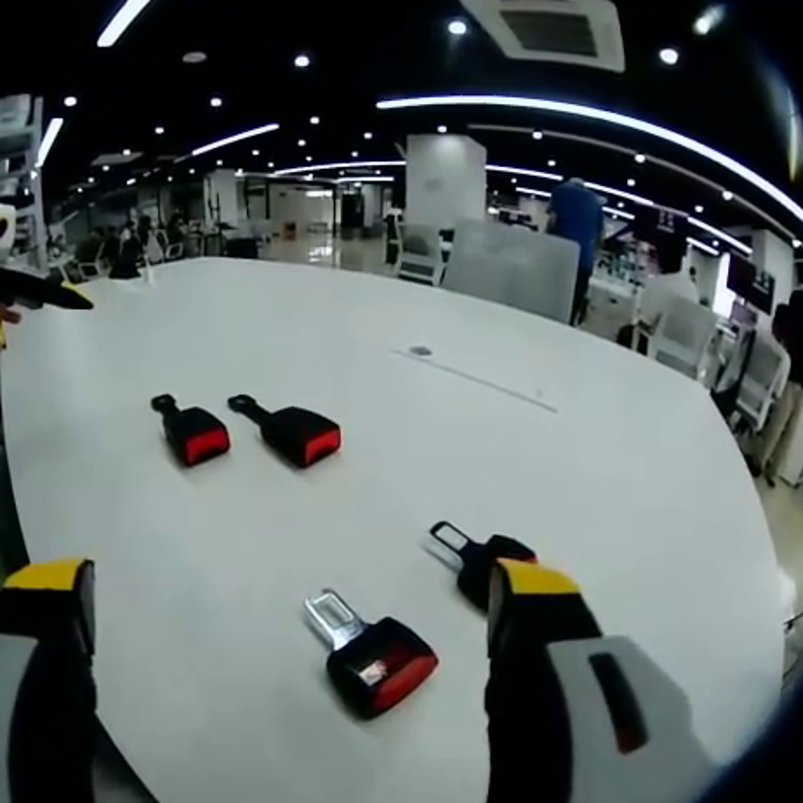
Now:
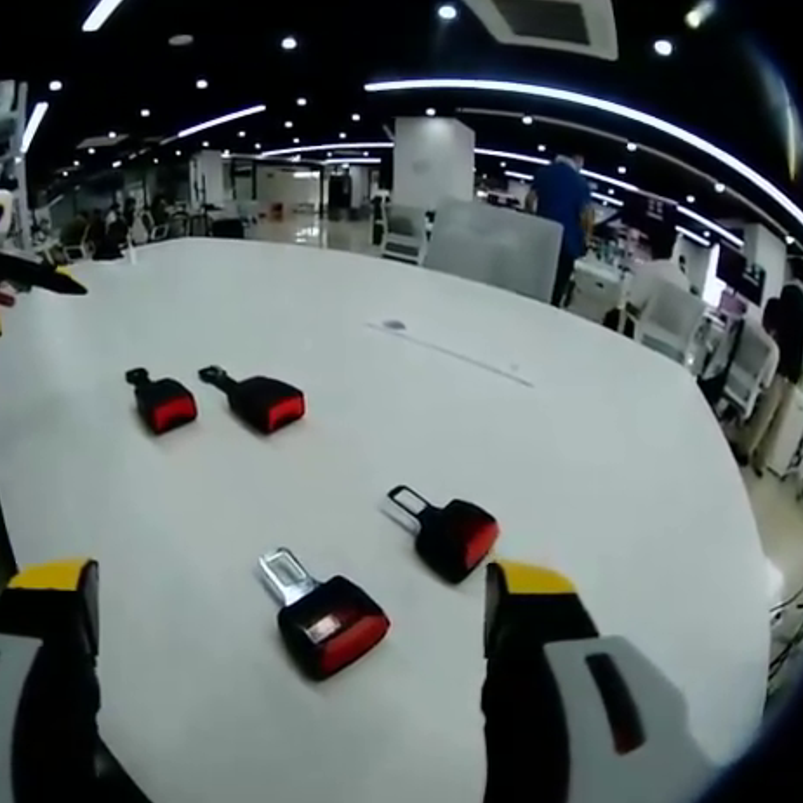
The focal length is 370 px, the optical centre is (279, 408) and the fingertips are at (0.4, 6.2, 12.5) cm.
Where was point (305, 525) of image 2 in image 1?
[346, 564]
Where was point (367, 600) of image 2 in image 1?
[418, 641]
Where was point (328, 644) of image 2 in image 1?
[381, 686]
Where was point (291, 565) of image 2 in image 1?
[338, 607]
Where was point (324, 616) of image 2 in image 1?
[376, 658]
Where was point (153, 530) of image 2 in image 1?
[189, 568]
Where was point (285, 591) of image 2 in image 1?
[334, 634]
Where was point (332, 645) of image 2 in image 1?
[386, 687]
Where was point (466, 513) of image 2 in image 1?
[507, 549]
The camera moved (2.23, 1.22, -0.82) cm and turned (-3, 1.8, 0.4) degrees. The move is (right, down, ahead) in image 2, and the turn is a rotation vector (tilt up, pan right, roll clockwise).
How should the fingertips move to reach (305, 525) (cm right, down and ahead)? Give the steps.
In image 1: (346, 564)
Lens distortion: too large to triangulate
Estimated depth ≈ 25.5 cm
Right of the camera ≈ 1.8 cm
Down from the camera ≈ 8.4 cm
Offset = (right, down, depth) − fingertips = (1.8, 8.4, 25.5) − (0.4, 6.2, 12.5) = (1.4, 2.2, 13.0) cm
Between the fingers? no
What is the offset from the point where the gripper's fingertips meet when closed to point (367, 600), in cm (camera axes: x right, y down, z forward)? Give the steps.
In image 1: (418, 641)
Lens distortion: too large to triangulate
Estimated depth ≈ 17.5 cm
Right of the camera ≈ 4.7 cm
Down from the camera ≈ 10.3 cm
Offset = (right, down, depth) − fingertips = (4.7, 10.3, 17.5) − (0.4, 6.2, 12.5) = (4.3, 4.1, 5.0) cm
Between the fingers? no
